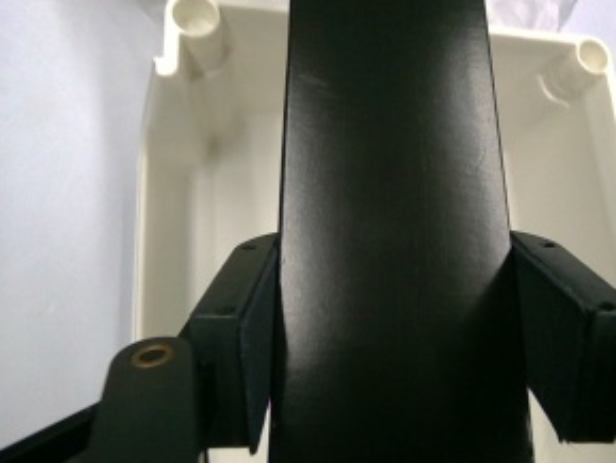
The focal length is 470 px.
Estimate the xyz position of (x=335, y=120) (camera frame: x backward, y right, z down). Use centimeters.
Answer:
(-9.6, 0.6, -2.3)

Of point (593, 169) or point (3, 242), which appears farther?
point (3, 242)

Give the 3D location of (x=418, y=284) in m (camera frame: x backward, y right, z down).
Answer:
(-0.086, 0.021, 0.010)

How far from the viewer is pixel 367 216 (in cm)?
9.0

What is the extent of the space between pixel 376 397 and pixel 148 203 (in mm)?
160

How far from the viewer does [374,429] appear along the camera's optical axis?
7.9 cm

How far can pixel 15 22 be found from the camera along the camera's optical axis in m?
0.247

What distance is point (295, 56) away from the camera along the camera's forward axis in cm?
10.0

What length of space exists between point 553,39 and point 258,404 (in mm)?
204

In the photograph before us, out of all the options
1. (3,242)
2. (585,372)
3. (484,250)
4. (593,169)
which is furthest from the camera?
(3,242)

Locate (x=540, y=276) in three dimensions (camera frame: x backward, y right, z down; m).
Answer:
(-0.076, 0.040, 0.008)

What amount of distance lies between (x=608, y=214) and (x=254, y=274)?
0.185 meters

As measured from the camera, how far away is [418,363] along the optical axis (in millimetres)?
81

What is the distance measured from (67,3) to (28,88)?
0.051 meters

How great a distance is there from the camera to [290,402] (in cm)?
8.1

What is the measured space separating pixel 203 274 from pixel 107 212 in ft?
0.179

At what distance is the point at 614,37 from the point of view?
307mm

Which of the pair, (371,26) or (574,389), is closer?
(574,389)

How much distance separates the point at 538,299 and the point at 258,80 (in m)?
0.178

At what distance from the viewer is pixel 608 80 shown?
7.76 inches

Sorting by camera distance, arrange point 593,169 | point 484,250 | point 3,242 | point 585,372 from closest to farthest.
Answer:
point 585,372
point 484,250
point 593,169
point 3,242

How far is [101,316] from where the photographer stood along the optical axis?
0.733 feet

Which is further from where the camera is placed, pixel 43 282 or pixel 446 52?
pixel 43 282
